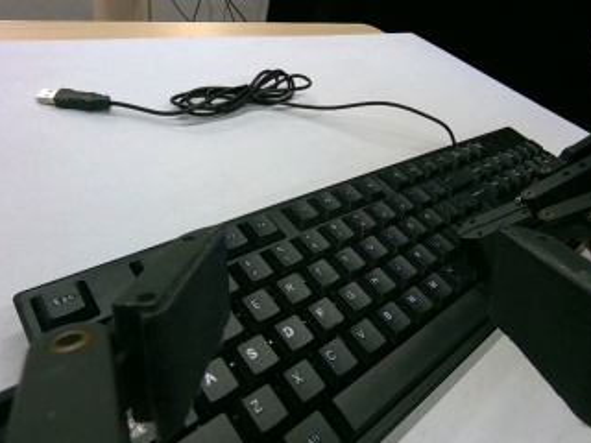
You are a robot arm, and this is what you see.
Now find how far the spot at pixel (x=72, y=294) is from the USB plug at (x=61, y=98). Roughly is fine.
about 18 cm
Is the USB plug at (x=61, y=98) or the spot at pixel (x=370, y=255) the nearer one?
the spot at pixel (x=370, y=255)
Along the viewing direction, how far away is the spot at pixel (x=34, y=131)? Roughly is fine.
about 27 cm
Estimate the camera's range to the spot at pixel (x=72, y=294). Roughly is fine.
about 17 cm
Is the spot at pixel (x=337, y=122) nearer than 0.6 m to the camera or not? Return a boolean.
true
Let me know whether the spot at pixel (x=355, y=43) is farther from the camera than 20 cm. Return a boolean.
true
